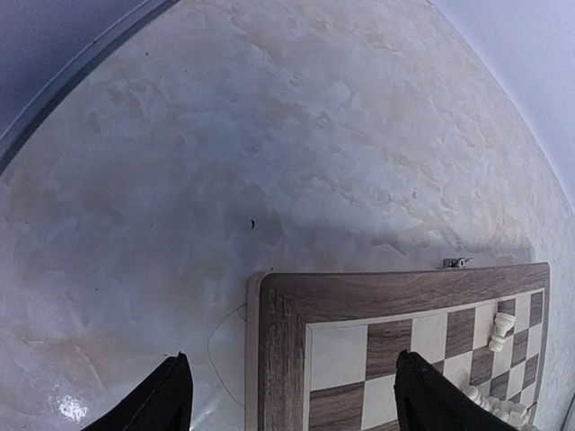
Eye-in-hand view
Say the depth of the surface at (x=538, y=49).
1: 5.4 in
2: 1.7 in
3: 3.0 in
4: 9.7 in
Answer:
4: 9.7 in
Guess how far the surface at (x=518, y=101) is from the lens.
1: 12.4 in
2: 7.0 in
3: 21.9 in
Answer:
1: 12.4 in
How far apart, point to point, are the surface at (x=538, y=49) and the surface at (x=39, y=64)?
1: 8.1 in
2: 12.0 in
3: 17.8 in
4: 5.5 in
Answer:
3: 17.8 in
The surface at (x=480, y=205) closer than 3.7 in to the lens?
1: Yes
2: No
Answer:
2: No
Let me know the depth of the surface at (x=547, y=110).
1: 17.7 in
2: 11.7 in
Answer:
2: 11.7 in
